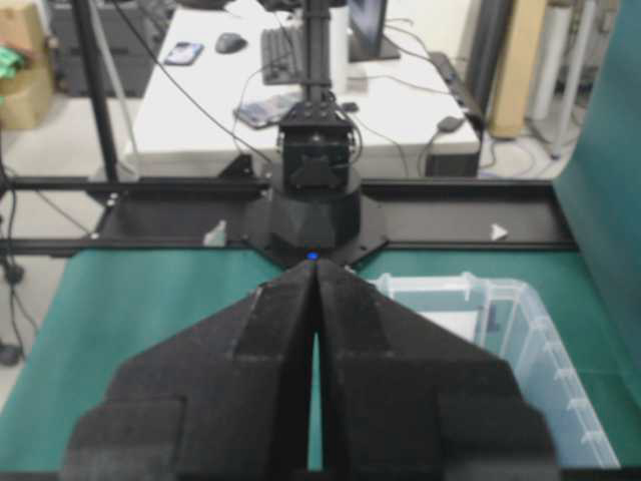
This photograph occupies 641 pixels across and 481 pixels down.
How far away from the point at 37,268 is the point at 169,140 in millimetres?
1154

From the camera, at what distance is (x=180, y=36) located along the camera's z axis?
58.47 inches

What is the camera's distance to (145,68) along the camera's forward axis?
2.97 meters

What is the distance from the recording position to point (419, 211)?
0.90m

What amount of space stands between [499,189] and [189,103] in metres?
0.58

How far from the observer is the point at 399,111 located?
1193 millimetres

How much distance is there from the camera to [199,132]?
1.09 m

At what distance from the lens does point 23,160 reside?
102.17 inches

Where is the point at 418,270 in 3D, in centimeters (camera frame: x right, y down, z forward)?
(12.4, 2.3, 78.7)

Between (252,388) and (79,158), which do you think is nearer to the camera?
(252,388)

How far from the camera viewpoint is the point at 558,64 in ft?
9.38

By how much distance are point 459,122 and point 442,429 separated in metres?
1.11

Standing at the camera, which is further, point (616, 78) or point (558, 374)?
point (616, 78)

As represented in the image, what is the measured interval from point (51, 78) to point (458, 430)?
3.27 meters

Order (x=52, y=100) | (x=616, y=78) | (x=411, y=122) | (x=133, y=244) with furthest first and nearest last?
1. (x=52, y=100)
2. (x=411, y=122)
3. (x=133, y=244)
4. (x=616, y=78)

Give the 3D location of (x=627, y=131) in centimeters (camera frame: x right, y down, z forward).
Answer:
(32.0, -12.3, 66.8)

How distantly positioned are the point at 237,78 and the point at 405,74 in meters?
0.34

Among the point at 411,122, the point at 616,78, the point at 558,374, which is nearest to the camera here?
the point at 558,374

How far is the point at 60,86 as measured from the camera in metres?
3.03

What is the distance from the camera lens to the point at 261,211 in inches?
34.07

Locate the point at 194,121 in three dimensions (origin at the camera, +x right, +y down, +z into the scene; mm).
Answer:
(-209, -224, 1125)

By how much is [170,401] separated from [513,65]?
279.4 cm

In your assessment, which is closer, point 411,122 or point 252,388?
point 252,388
